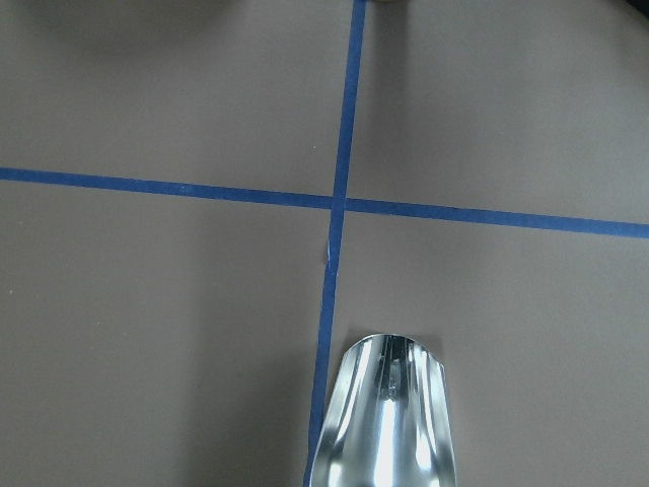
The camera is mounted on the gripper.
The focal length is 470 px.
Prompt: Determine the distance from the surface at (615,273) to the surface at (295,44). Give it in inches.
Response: 11.6 in

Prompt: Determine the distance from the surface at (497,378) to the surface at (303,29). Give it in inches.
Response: 12.0 in

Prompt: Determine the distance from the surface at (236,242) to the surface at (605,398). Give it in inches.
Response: 11.7 in

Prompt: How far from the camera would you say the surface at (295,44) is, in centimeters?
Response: 36.6 cm

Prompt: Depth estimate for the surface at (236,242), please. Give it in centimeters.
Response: 36.7 cm

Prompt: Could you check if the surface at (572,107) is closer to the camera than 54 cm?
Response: yes

